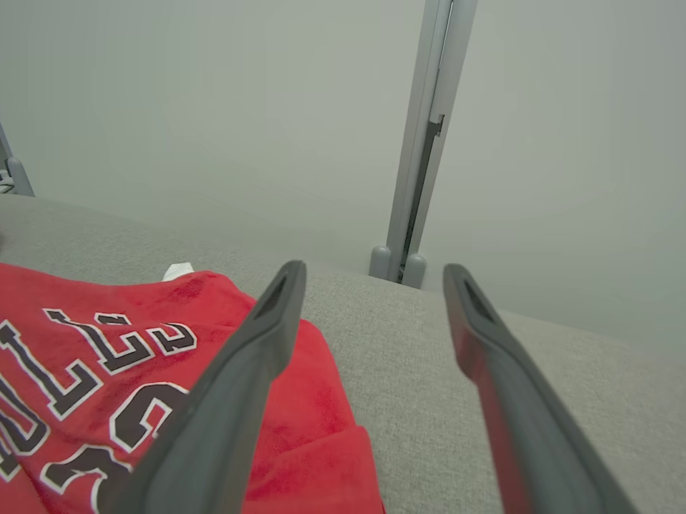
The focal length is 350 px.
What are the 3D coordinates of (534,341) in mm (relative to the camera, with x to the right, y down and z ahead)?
(192, 85, 332)

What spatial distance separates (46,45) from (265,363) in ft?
3.16

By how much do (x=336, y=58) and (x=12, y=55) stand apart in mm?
730

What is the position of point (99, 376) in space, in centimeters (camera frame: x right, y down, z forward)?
(-13.6, 6.7, 20.6)

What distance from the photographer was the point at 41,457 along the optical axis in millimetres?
185

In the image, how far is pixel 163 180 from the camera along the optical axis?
789mm

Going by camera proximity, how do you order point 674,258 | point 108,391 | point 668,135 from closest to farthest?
point 108,391
point 668,135
point 674,258

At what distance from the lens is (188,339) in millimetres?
244

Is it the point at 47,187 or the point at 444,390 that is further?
the point at 47,187

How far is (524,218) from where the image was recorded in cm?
55.9

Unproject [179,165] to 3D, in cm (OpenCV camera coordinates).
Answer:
(-33.6, -18.9, 75.3)

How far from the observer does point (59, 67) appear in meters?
0.73

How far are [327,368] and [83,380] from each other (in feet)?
0.46

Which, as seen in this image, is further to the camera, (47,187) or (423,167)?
(47,187)

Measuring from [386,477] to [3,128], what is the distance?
1171mm

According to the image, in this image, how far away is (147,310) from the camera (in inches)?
10.23

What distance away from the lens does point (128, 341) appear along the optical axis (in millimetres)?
221

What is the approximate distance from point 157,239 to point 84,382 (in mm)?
270

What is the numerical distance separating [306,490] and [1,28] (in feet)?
3.47

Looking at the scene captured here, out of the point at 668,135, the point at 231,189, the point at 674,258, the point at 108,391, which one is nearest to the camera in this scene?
the point at 108,391

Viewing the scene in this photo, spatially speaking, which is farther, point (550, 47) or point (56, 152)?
point (56, 152)

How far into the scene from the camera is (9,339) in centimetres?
19.6

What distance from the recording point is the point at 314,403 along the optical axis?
0.22m
